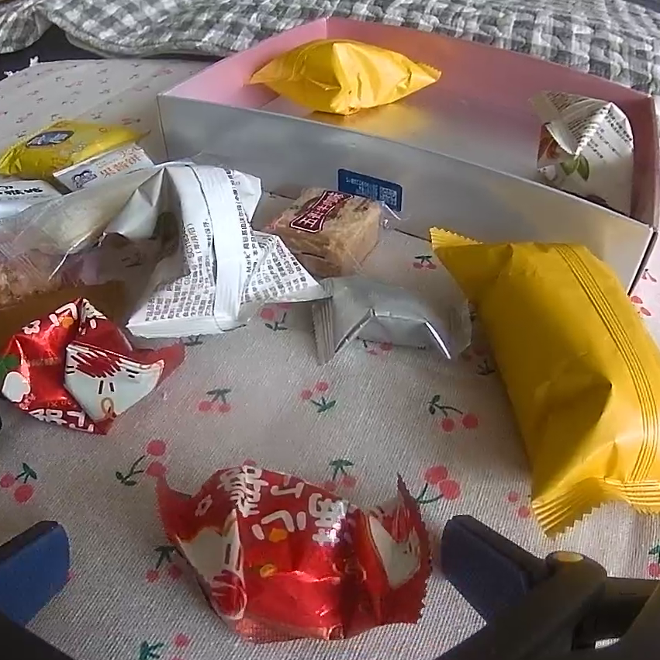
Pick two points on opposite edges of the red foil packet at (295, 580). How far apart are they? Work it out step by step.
Actual size ≈ 3.5 cm
Edges: (292, 477), (297, 637)
Apparent size = √((297 − 292)² + (637 − 477)²) = 160 px
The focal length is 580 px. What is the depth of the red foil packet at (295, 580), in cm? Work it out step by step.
Depth = focal length × actual size ÷ apparent size = 580 × 3.5 ÷ 160 = 12.7 cm
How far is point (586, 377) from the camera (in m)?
0.145
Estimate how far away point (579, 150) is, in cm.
23.0
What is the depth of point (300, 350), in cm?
20.4
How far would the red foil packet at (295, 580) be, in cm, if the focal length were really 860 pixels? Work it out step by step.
Depth = focal length × actual size ÷ apparent size = 860 × 3.5 ÷ 160 = 18.8 cm
